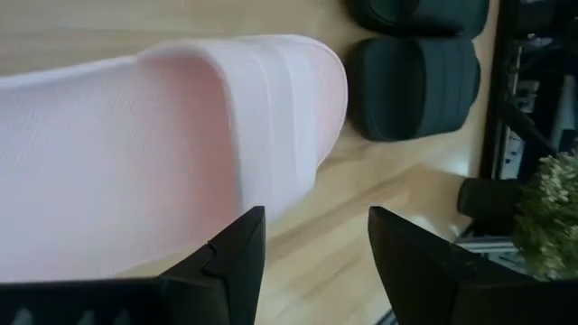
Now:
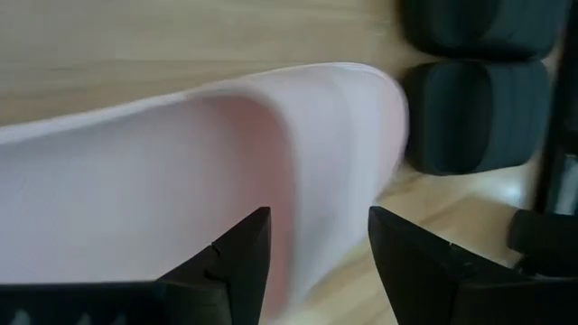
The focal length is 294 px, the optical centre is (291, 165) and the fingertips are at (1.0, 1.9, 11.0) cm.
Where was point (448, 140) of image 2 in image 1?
[390, 108]
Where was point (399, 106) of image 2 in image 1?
[338, 74]
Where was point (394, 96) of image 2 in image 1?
[332, 64]
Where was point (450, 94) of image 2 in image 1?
[388, 66]
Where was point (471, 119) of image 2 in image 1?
[409, 89]
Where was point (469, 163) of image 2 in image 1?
[410, 130]
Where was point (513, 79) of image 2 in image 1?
[442, 53]
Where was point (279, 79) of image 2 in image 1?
[224, 44]
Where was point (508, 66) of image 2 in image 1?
[437, 41]
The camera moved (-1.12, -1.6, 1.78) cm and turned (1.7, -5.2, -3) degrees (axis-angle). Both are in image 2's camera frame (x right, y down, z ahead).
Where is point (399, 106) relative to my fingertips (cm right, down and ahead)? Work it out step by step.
Match in image 1: (338, 74)
Lens distortion: small
With the camera's turn undone = (338, 74) rotated by (-1.7, 5.2, 3) degrees = (370, 85)
Disparity in x = 370 - 399 = -29 px
Pixels from centre = 370 - 291 = 79 px
Depth = (focal length * move right - pixels from centre * move ahead) / disparity = (294 * (-1.12) - 79 * 1.78) / (-29) = (-329.28 - 140.62) / (-29) = -469.9 / (-29) = 16.2 cm
Right of the camera = (x - centre x) * depth / focal length = (399 - 291) * 16.2 / 294 = 6.0 cm
Down from the camera = (y - centre y) * depth / focal length = (106 - 165) * 16.2 / 294 = -3.3 cm
Offset = (right, down, depth) - fingertips = (6.0, -3.3, 16.2) - (1.0, 1.9, 11.0) = (5.0, -5.2, 5.2) cm
Between the fingers? no
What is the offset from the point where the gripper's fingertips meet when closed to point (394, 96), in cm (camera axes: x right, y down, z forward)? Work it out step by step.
Match in image 1: (332, 64)
Lens distortion: small
With the camera's turn undone = (332, 64) rotated by (-1.7, 5.2, 3) degrees = (364, 75)
Disparity in x = 364 - 394 = -30 px
Pixels from centre = 364 - 291 = 73 px
Depth = (focal length * move right - pixels from centre * move ahead) / disparity = (294 * (-1.12) - 73 * 1.78) / (-30) = (-329.28 - 129.94) / (-30) = -459.22 / (-30) = 15.3 cm
Right of the camera = (x - centre x) * depth / focal length = (394 - 291) * 15.3 / 294 = 5.4 cm
Down from the camera = (y - centre y) * depth / focal length = (96 - 165) * 15.3 / 294 = -3.6 cm
Offset = (right, down, depth) - fingertips = (5.4, -3.6, 15.3) - (1.0, 1.9, 11.0) = (4.4, -5.5, 4.3) cm
Between the fingers? no
